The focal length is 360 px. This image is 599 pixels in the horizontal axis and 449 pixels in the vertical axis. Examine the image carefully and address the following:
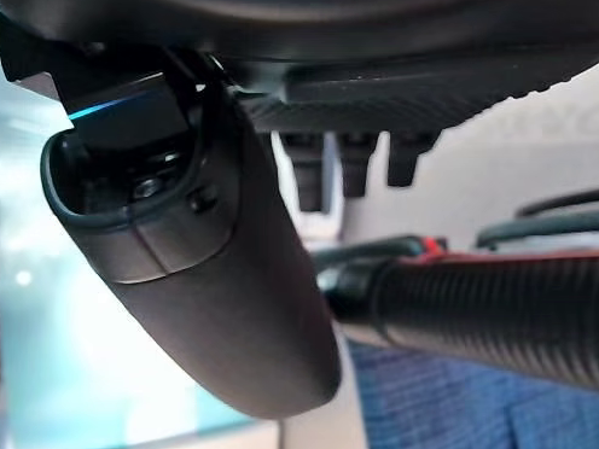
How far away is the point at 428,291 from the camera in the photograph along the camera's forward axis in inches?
3.63

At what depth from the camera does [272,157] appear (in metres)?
0.07

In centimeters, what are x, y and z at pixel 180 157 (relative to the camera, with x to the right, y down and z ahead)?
(-1.8, -1.0, 5.5)

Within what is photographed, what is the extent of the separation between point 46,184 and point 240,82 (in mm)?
35

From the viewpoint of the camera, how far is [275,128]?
89mm

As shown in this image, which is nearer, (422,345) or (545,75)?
(545,75)

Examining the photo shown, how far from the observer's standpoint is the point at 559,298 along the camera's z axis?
0.07 metres

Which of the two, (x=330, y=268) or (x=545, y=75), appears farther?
(x=330, y=268)

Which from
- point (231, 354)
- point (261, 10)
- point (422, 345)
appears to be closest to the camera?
point (261, 10)

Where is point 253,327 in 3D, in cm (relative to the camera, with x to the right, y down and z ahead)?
(-0.9, 1.9, 6.6)

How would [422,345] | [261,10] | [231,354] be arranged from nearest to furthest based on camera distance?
[261,10] → [231,354] → [422,345]

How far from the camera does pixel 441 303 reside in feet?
0.29

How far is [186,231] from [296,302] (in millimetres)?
27

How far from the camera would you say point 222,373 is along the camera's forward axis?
7.0cm

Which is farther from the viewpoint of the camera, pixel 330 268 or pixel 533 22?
pixel 330 268

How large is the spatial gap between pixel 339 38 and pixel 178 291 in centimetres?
4.5

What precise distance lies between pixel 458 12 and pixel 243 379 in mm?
71

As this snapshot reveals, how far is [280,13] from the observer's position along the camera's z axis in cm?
4.5

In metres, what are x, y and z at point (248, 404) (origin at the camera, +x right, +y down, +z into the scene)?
(-0.011, 0.040, 0.078)

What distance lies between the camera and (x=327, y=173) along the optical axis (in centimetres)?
15.2

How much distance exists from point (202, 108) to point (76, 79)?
0.02 m

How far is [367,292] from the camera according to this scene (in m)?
0.11

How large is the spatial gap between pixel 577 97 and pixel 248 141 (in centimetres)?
93.9
